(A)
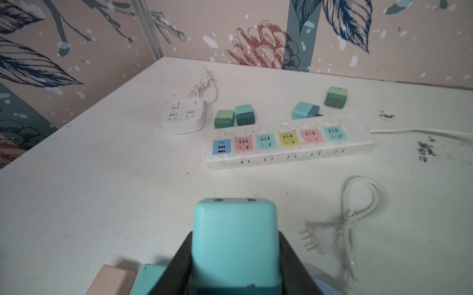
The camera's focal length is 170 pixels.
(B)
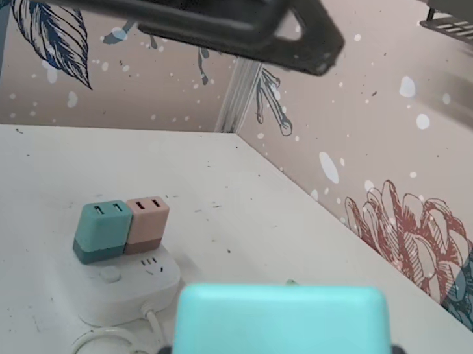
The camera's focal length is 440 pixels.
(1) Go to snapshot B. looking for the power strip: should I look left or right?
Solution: Left
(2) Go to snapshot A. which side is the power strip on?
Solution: Right
